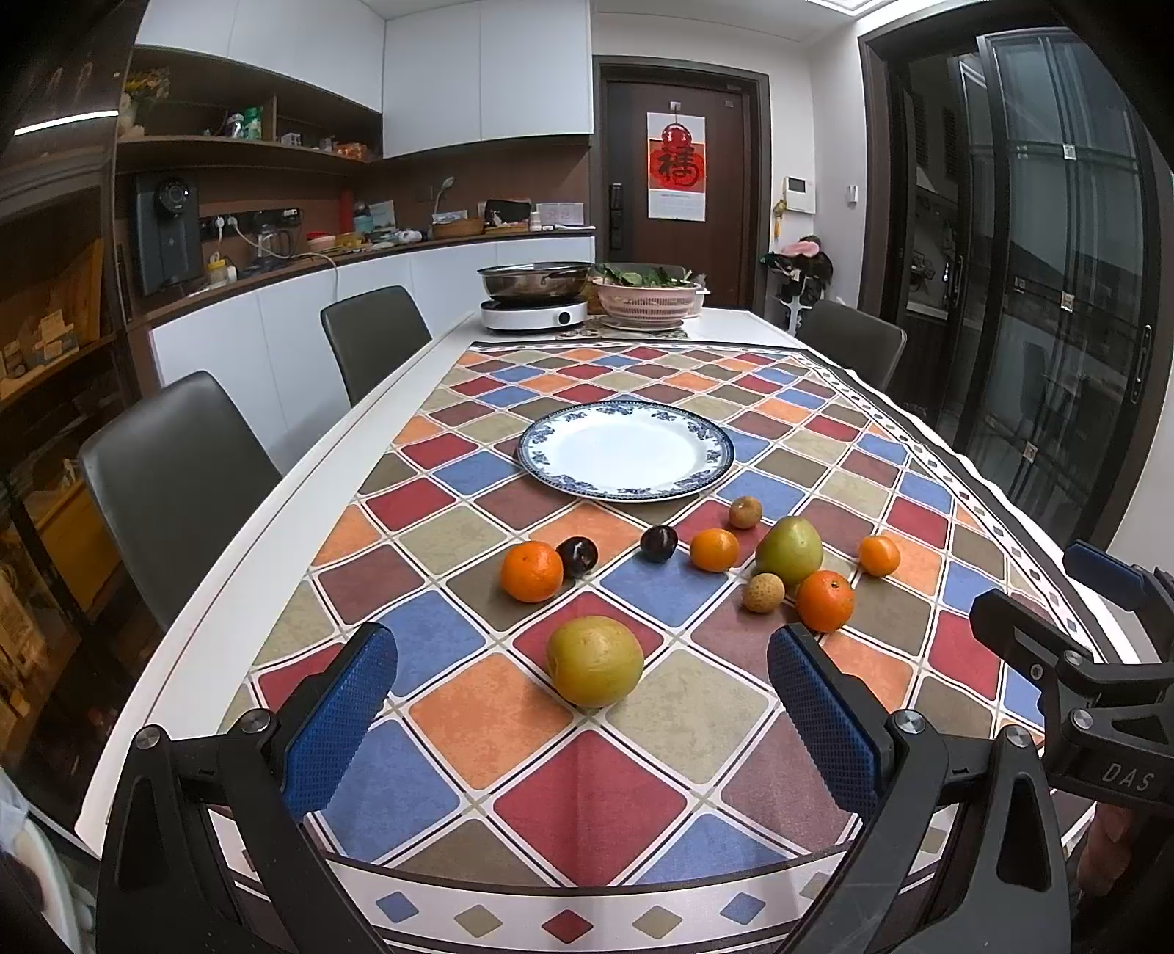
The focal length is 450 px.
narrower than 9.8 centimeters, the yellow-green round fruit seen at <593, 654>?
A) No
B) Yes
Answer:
B
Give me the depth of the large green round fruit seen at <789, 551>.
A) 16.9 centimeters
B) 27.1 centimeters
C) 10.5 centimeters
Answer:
B
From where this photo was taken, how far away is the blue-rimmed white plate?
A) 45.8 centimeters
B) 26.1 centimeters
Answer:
A
